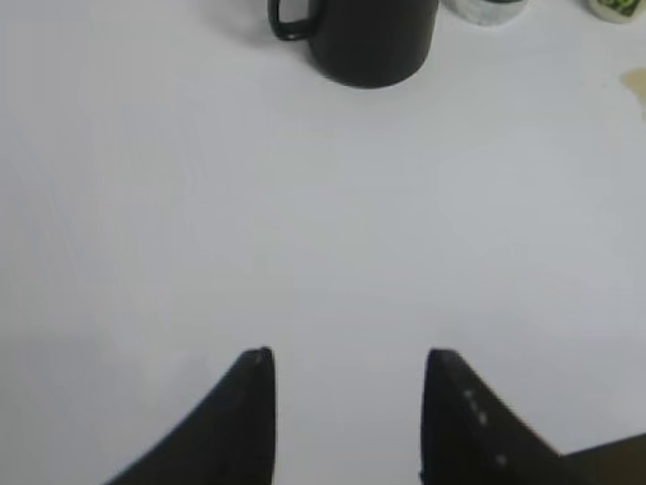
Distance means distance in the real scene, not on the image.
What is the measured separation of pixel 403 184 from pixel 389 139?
0.036m

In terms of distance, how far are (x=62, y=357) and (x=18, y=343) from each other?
2.5cm

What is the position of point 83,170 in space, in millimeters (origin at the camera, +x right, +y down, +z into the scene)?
(-150, -45, 399)

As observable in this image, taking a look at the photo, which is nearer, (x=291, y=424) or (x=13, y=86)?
(x=291, y=424)

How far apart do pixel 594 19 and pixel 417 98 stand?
164 mm

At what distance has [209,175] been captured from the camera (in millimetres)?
402

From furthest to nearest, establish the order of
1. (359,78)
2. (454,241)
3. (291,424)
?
(359,78) → (454,241) → (291,424)

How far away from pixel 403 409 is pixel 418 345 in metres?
0.037

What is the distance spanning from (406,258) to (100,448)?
19.6 centimetres

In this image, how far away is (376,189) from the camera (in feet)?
1.322

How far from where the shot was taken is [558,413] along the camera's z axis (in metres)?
0.344

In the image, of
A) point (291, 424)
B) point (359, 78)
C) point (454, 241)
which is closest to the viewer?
point (291, 424)

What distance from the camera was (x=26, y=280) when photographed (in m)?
0.364

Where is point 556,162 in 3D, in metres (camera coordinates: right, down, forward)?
(0.157, -0.054, 0.420)

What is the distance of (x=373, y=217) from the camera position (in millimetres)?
394

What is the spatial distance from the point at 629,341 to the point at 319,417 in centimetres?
18.4

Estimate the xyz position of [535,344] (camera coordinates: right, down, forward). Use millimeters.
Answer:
(121, 58, 361)

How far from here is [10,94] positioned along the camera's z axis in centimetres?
42.2

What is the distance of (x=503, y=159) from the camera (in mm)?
418

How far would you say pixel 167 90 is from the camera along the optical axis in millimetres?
430

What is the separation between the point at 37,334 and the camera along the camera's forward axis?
1.150ft

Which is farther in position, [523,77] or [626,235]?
[523,77]
